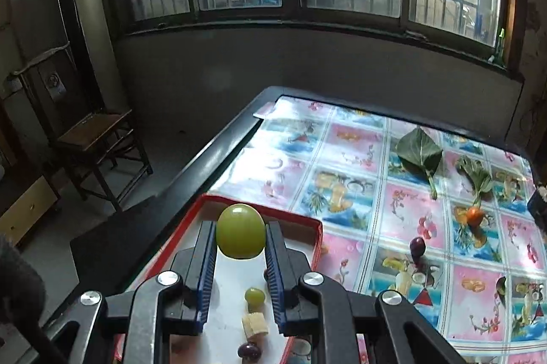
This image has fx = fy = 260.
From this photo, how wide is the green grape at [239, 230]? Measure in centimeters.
2.2

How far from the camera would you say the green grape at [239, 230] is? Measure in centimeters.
10.9

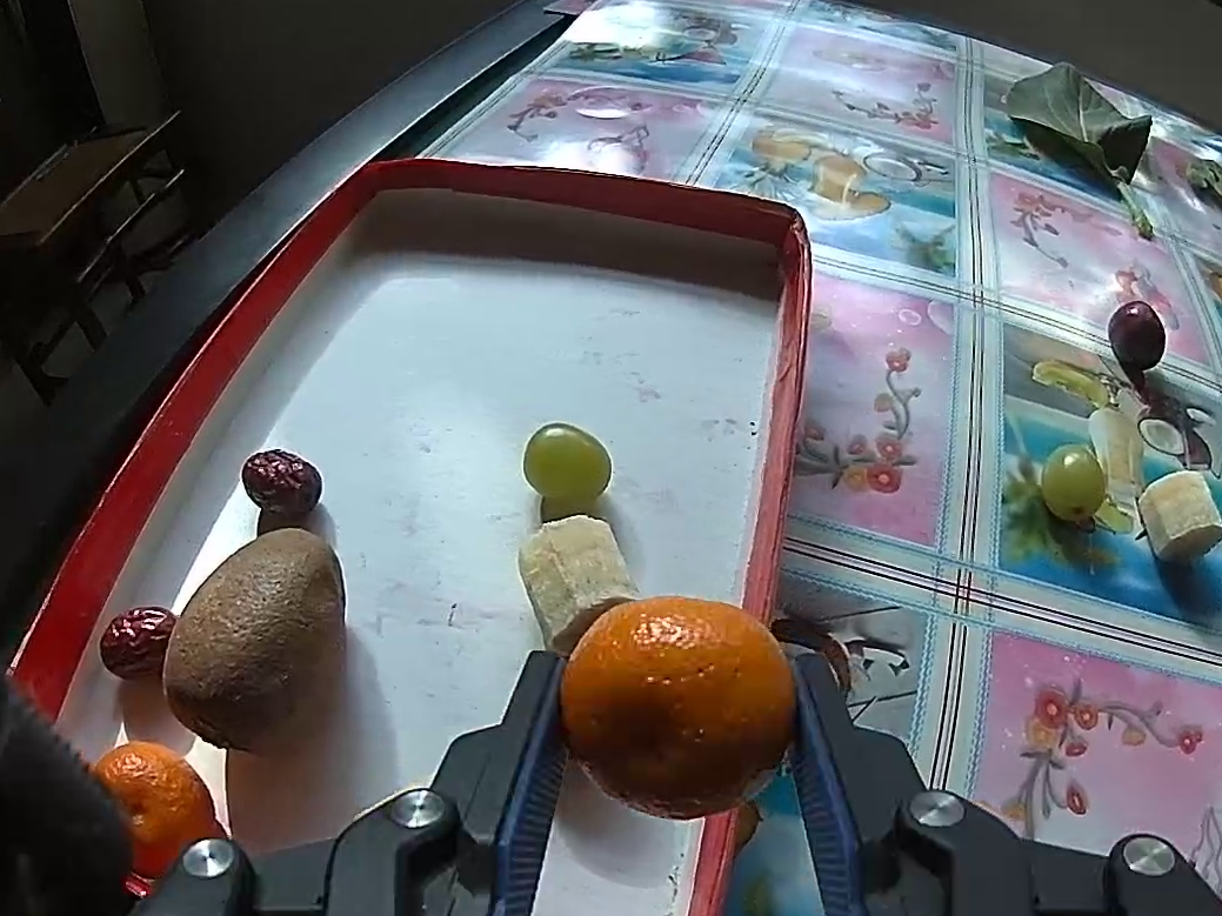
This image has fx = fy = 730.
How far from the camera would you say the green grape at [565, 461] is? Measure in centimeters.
20.7

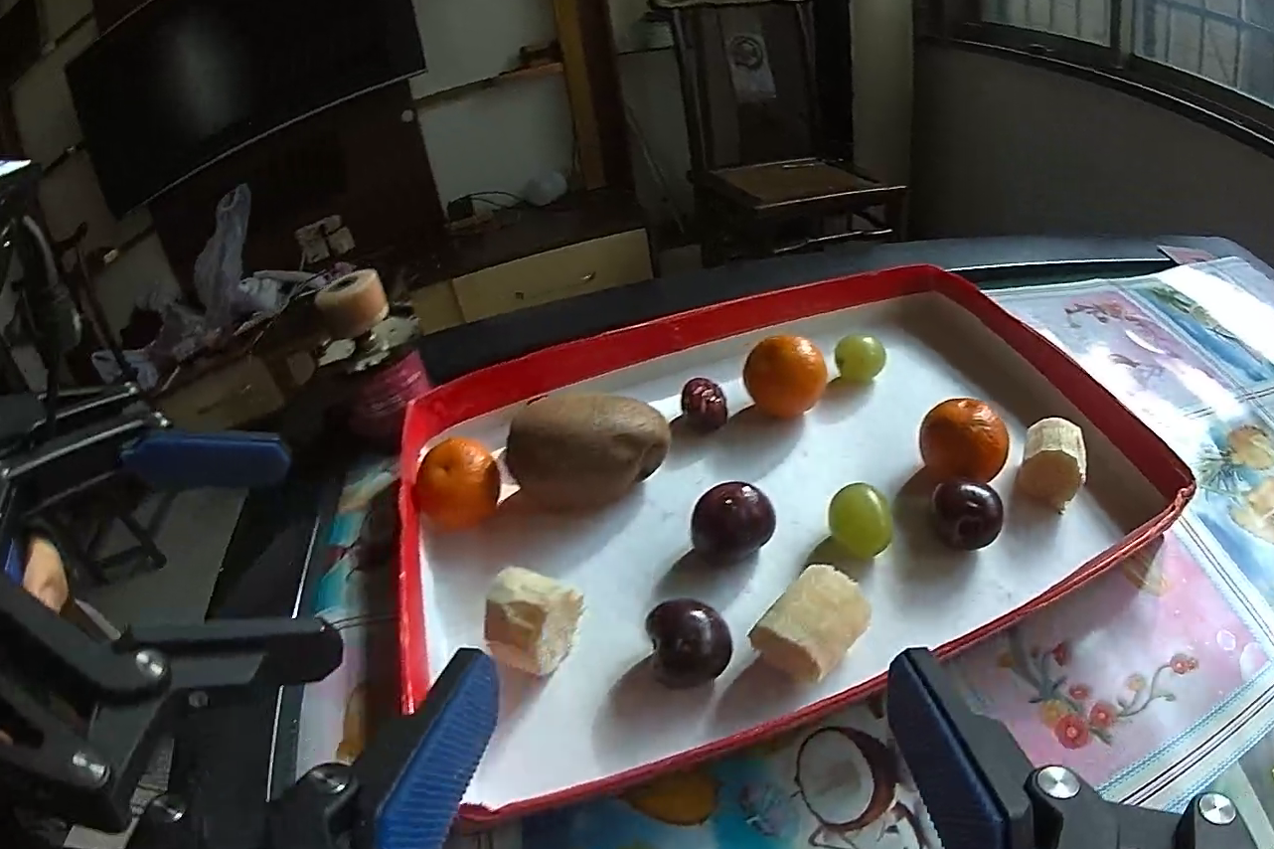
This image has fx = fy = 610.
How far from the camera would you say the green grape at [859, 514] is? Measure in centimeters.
20.2

